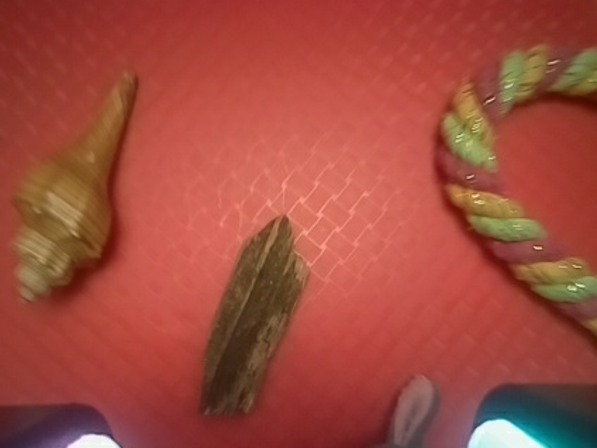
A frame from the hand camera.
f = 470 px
If the tan seashell at (61, 200) and the wood chip at (268, 281) were both pushed leftward across the camera's view, which of the wood chip at (268, 281) or the tan seashell at (61, 200) would be in the lead?
1. the wood chip 2. the tan seashell

2.

After a quarter turn counterclockwise, is the wood chip at (268, 281) below or above the tan seashell at (61, 200)?
1. below 2. above

2.

